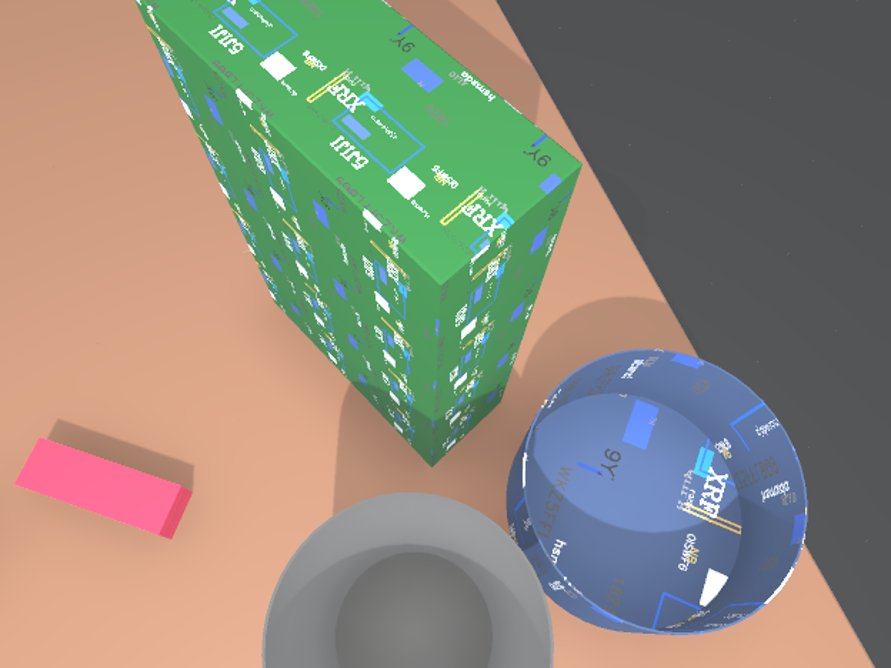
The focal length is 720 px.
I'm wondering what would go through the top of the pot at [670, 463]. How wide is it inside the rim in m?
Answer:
0.128
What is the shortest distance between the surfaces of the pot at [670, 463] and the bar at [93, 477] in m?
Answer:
0.174
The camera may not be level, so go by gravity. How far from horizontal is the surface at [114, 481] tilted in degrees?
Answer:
0
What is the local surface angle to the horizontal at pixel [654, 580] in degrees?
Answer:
0
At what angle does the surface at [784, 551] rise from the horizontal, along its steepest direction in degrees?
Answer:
90
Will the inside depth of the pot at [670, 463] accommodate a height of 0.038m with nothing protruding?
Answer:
yes
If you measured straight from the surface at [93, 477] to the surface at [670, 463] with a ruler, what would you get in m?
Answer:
0.314
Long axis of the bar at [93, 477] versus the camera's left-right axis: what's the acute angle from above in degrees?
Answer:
18
